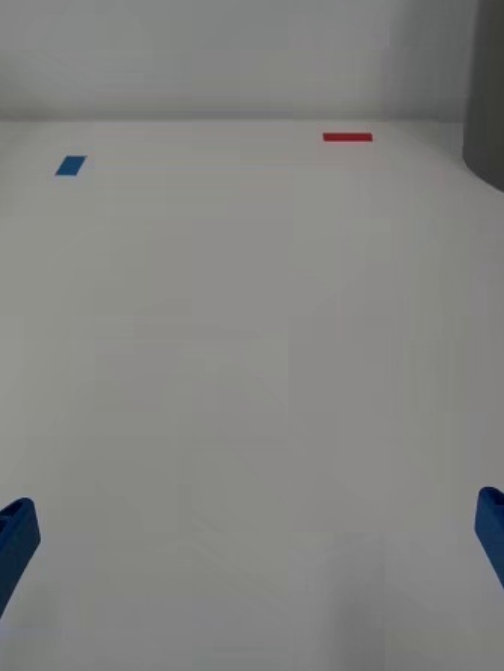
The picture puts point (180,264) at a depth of 0.392 meters.
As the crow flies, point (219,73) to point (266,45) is 0.051 meters.
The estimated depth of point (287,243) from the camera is 0.409 meters.
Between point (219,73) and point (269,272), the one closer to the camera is point (269,272).
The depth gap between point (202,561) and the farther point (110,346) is 0.106 meters.
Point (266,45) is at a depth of 0.544 meters.
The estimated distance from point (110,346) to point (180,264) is 0.088 meters.
